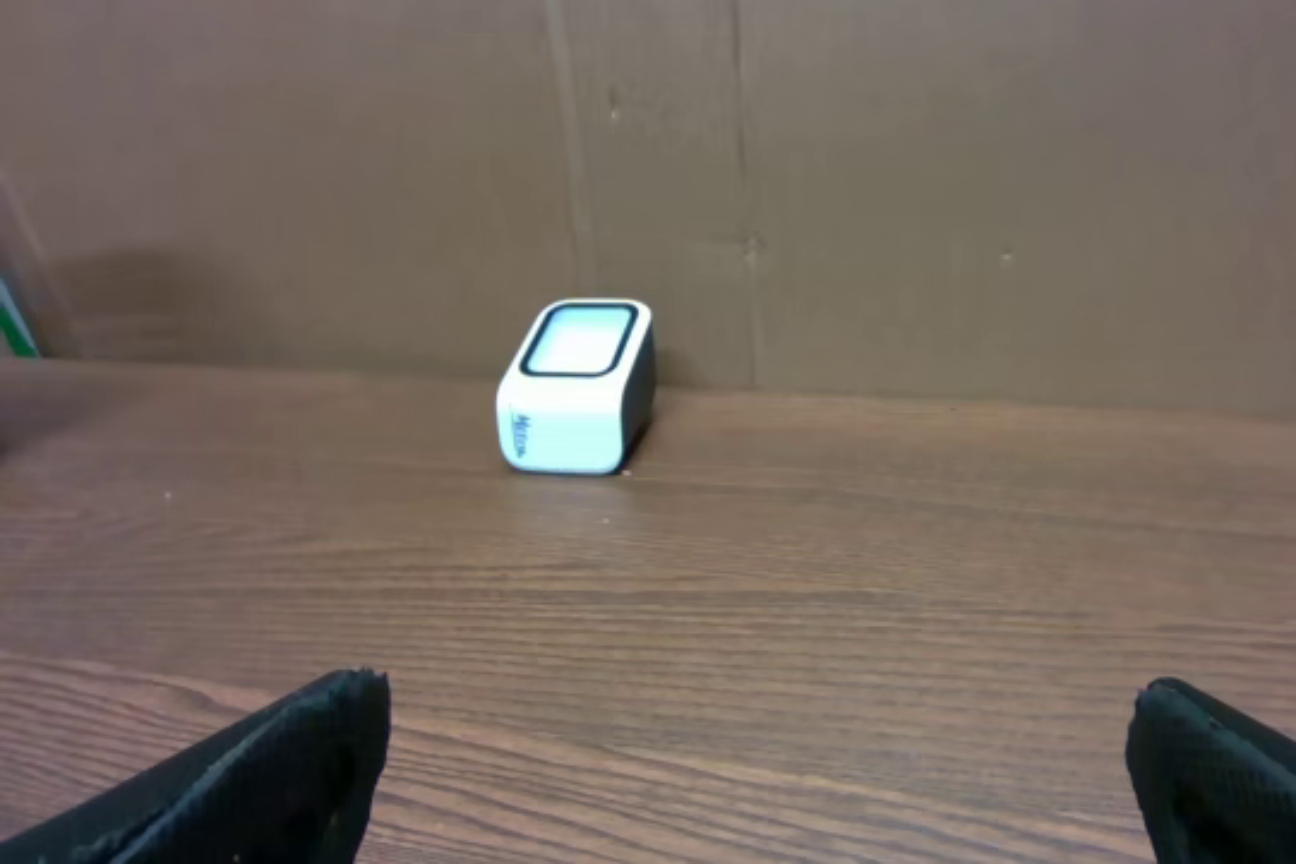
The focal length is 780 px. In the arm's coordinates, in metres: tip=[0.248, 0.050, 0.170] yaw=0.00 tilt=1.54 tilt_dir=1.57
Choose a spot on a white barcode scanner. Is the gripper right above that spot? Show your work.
White barcode scanner: pixel (579, 382)
Spot straight below the gripper: below the image
Error right in the image: about -0.127 m
Error up in the image: about 0.405 m
Image right, in the arm's axes = (cos(yaw), sin(yaw)) = (cos(0.00), sin(0.00)) = (1.000, 0.000)
Image up, in the arm's axes = (-sin(yaw), cos(yaw)) = (0.000, 1.000)
Move = error right * image right + error up * image up = -0.127 * (1.000, 0.000) + 0.405 * (0.000, 1.000) = (-0.127, 0.405) m
New position = tip + move = (0.248, 0.050) + (-0.127, 0.405) = (0.121, 0.455) m
Length of the move = sqrt((-0.127)^2 + 0.405^2) = 0.424 m
Lined up (within 0.02 m)? 0.424 >= 0.02, so no
